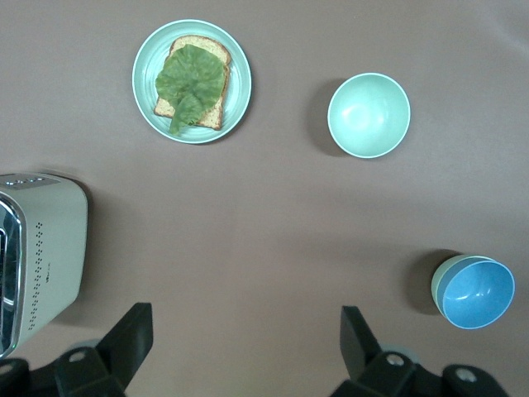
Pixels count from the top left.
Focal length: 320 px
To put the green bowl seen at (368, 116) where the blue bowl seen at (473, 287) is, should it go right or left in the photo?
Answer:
right
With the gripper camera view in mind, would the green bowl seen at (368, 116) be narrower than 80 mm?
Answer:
No
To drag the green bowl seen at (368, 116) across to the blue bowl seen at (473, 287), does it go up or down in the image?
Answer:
down
